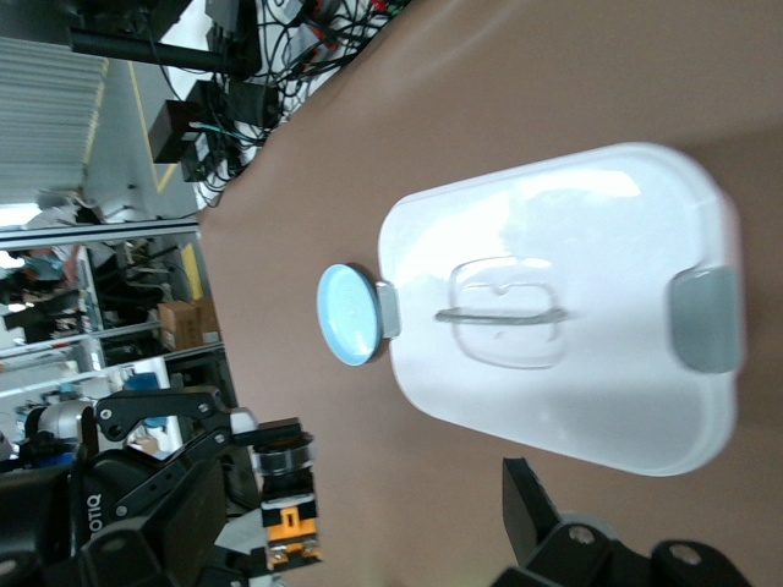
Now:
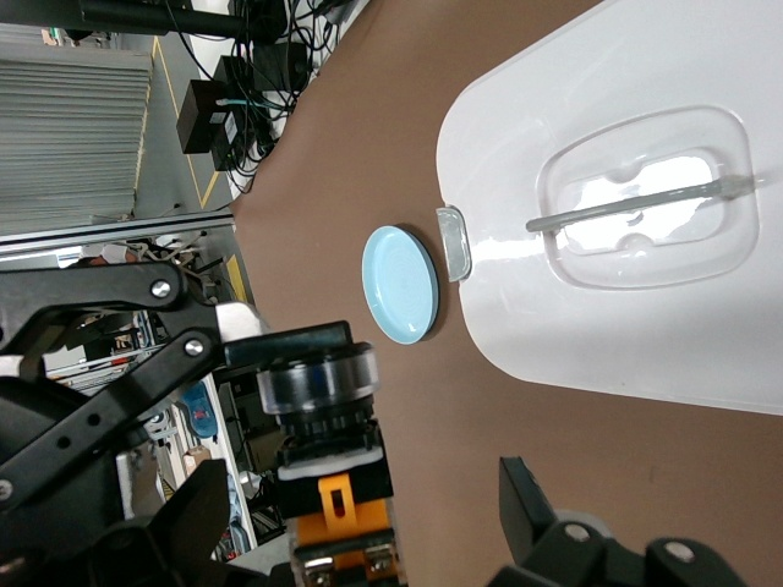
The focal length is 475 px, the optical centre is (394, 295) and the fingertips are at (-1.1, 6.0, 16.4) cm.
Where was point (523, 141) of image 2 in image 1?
[439, 249]
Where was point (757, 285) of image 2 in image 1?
[567, 377]
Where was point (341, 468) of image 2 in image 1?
[293, 504]
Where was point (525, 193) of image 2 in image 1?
[439, 286]
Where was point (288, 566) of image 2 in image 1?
[262, 550]
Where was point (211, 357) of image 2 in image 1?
[227, 443]
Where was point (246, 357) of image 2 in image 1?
[245, 442]
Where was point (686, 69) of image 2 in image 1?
[537, 234]
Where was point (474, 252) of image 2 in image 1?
[402, 319]
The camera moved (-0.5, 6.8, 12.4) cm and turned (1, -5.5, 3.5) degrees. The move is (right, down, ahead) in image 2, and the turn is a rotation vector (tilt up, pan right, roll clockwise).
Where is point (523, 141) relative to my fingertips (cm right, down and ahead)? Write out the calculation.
Same point in image 1: (439, 249)
Lens distortion: small
Without the rotation = (439, 249) rotated by (-1, 5.5, -3.5) degrees = (483, 253)
Shift in y = 253 - 141 = 112 px
Pixels from centre = 253 - 295 = -42 px
Depth = (focal length · move down - pixels from centre · move ahead) / shift = (475 · 6.8 - (-42) · 12.4) / 112 = (3230 - (-520.8)) / 112 = 3750.8 / 112 = 33.5 cm
Right of the camera = (x - centre x) · depth / focal length = (523 - 394) · 33.5 / 475 = 9.1 cm
Down from the camera = (y - centre y) · depth / focal length = (141 - 295) · 33.5 / 475 = -10.9 cm
Offset = (right, down, depth) - fingertips = (9.1, -10.9, 33.5) - (-1.1, 6.0, 16.4) = (10.2, -16.9, 17.1) cm
Between the fingers? no
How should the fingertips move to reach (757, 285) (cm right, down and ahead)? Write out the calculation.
Same point in image 1: (567, 377)
Lens distortion: small
Without the rotation = (567, 377) rotated by (-1, 5.5, -3.5) degrees = (627, 377)
Shift in x = 627 - 757 = -130 px
Pixels from centre = 627 - 394 = 233 px
Depth = (focal length · move right - pixels from centre · move ahead) / shift = (475 · (-0.5) - 233 · 12.4) / (-130) = (-237.5 - 2889.2) / (-130) = -3126.7 / (-130) = 24.1 cm
Right of the camera ≈ 18.7 cm
Down from the camera ≈ -0.5 cm
Offset = (right, down, depth) - fingertips = (18.7, -0.5, 24.1) - (-1.1, 6.0, 16.4) = (19.8, -6.5, 7.7) cm
Between the fingers? no
